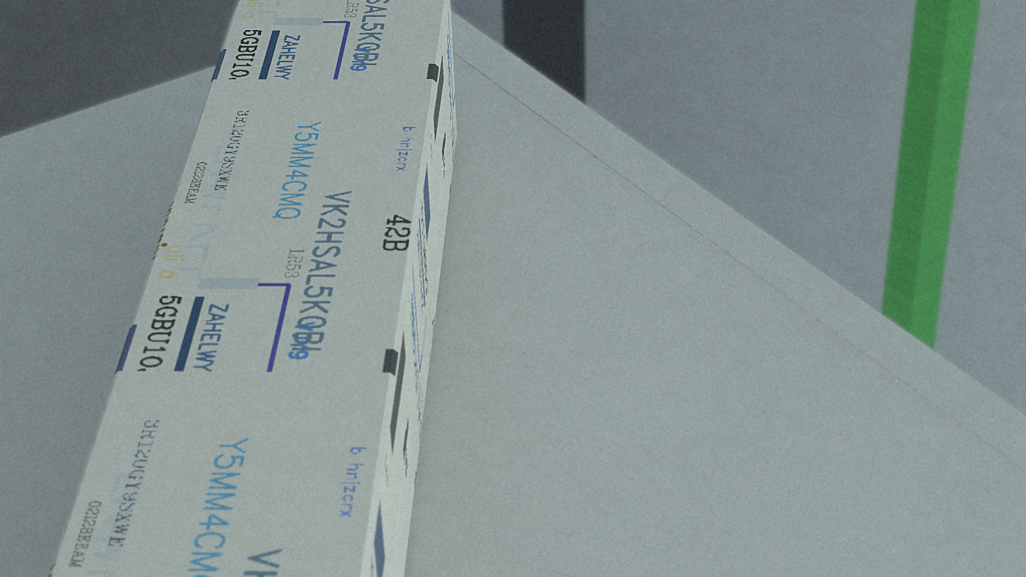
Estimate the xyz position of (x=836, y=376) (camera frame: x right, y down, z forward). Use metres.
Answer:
(0.060, 0.016, 0.357)

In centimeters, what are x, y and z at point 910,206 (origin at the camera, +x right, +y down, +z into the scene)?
(40.5, -8.3, 195.0)

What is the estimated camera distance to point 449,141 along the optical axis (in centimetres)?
40.8

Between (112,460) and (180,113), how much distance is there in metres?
0.167

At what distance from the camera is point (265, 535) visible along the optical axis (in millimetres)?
273

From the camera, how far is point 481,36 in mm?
464

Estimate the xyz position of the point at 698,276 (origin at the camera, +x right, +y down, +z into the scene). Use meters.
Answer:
(0.037, -0.002, 0.384)

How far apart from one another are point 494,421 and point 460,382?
1.3cm

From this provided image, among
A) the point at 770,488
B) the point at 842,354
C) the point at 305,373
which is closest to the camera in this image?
the point at 305,373

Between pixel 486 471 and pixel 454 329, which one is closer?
pixel 486 471

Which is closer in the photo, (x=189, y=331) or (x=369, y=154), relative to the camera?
(x=189, y=331)

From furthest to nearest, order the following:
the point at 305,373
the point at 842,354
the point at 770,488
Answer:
the point at 842,354
the point at 770,488
the point at 305,373

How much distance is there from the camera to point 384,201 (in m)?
0.341

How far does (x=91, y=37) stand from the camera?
2.816 metres

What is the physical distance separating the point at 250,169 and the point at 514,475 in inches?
2.93

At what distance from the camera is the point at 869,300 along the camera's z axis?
2.254m

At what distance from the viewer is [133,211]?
1.337 ft

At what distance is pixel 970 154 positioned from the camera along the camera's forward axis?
2.504 meters

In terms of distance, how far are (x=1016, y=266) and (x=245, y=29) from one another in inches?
79.49

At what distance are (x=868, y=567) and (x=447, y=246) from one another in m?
0.119

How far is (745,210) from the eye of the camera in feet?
7.912

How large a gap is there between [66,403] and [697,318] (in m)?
0.121
